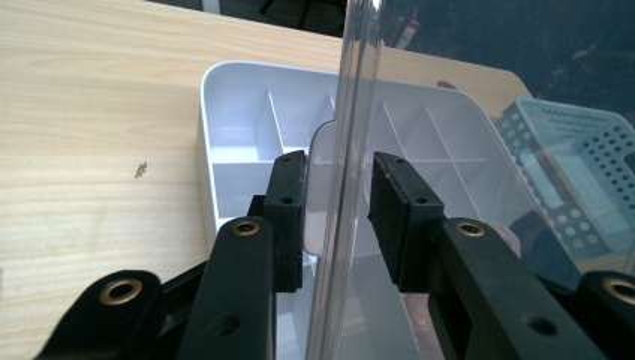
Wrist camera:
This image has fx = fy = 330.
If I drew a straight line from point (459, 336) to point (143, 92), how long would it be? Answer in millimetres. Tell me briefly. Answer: distance from point (459, 336) to point (143, 92) is roughly 324 mm
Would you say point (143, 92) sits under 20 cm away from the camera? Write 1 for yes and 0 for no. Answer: 0
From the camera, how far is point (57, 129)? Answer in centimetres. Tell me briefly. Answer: The distance between the lens and point (57, 129) is 25.5 cm.
